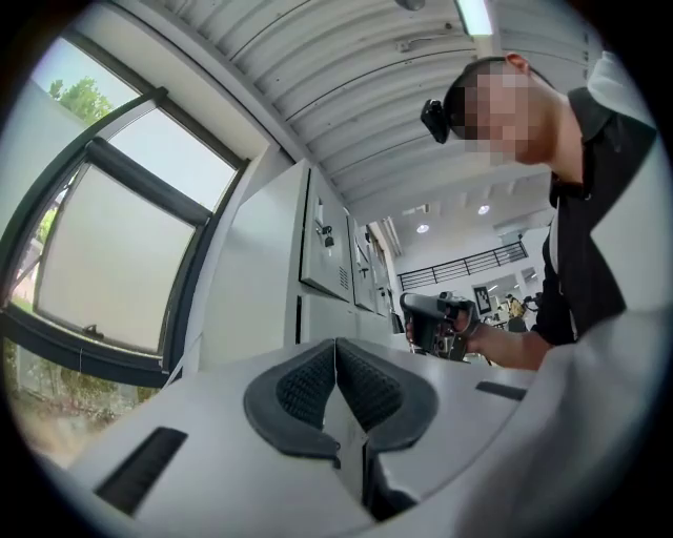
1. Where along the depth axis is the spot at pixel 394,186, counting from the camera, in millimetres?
The camera is 1780 millimetres from the spot at pixel 394,186.
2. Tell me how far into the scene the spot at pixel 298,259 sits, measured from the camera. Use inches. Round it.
The spot at pixel 298,259 sits about 13 inches away.
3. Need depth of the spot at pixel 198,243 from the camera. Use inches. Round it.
It's roughly 28 inches from the lens.
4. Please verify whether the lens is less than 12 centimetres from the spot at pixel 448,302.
No
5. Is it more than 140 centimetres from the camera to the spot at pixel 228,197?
No
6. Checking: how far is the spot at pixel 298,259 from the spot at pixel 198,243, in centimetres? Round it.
77 centimetres or so.
